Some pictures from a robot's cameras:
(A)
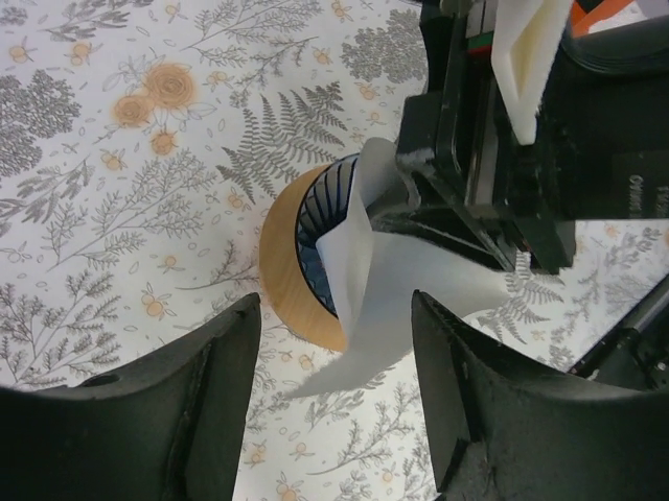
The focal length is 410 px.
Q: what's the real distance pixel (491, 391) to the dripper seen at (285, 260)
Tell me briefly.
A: That's roughly 173 mm.
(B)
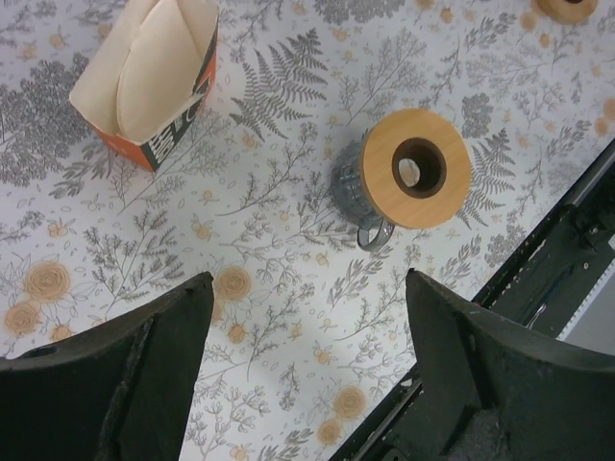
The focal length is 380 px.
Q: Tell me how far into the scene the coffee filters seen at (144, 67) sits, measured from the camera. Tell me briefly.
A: 313 mm from the camera.
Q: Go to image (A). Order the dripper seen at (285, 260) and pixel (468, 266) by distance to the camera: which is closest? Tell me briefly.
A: Pixel (468, 266) is nearer the lens.
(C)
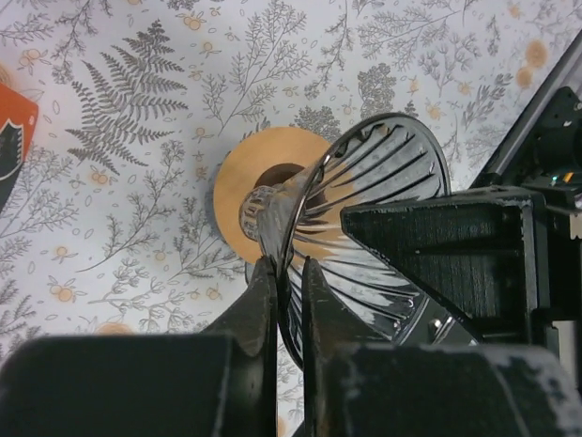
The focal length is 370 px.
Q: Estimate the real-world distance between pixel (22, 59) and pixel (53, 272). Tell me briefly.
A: approx 197 mm
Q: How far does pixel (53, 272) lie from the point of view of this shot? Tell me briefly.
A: The depth is 353 mm.
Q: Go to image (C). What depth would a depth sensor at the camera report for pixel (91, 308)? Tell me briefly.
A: The camera is 364 mm from pixel (91, 308).
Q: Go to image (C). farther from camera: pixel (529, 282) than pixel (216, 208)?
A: no
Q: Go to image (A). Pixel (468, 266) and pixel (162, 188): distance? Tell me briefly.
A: Approximately 282 mm.
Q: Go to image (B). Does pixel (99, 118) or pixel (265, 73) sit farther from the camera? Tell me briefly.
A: Pixel (265, 73), by depth.
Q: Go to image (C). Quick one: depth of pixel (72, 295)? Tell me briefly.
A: The depth is 359 mm.
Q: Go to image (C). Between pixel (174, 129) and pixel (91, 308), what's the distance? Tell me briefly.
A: Straight line: 196 mm.
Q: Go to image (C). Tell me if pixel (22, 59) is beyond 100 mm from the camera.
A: yes
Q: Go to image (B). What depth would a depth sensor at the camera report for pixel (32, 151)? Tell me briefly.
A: About 373 mm from the camera.
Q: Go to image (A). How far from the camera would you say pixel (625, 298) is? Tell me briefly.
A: 495 mm.
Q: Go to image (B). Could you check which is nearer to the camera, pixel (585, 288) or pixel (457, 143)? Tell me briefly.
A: Closer: pixel (457, 143)
